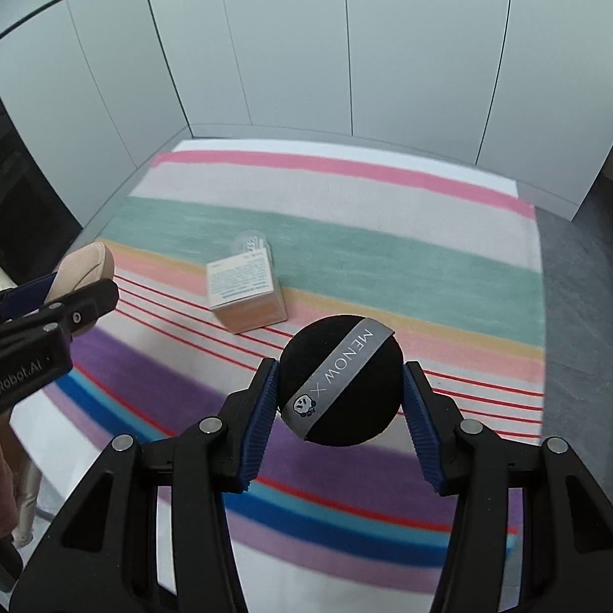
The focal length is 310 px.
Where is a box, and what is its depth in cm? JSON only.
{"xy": [246, 299], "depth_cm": 21.5}
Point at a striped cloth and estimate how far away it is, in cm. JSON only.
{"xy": [337, 532], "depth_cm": 16.7}
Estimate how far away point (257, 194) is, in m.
0.350
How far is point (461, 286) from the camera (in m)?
0.267
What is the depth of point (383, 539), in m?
0.161
